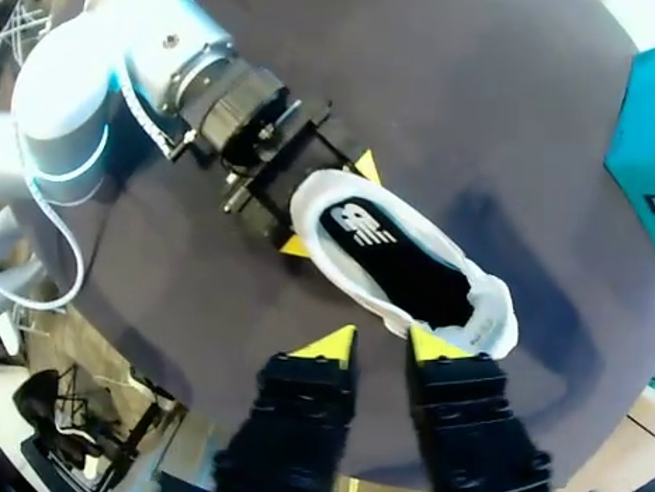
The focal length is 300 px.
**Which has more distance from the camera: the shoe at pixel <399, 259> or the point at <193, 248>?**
The point at <193, 248>.

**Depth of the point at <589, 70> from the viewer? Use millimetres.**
254 mm.

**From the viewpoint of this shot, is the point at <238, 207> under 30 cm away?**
Yep.

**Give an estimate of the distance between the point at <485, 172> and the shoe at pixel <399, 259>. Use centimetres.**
14.8 cm.

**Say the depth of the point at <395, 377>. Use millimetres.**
344 mm.

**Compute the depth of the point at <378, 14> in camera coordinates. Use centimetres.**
26.2 cm.

